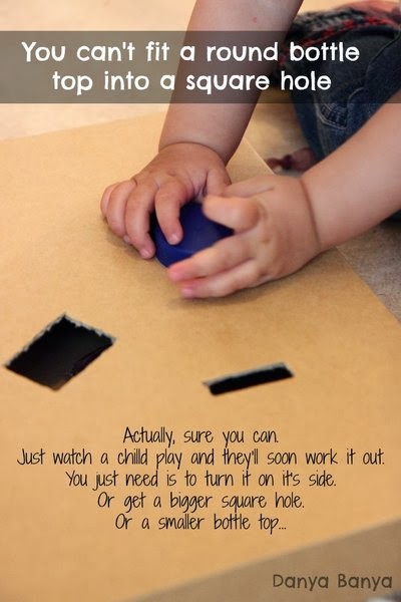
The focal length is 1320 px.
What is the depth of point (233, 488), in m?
0.68
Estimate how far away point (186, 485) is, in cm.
68.3
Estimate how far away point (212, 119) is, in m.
0.92
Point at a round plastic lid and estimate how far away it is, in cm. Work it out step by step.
Pixel: (191, 235)
Endpoints: (156, 250), (216, 222)
Size in pixels = sqrt((216 - 156)^2 + (250 - 222)^2) = 66 px
True size: about 4.0 cm
Distance = focal length * true size / size in pixels = 1320 * 4.0 / 66 = 80.0 cm
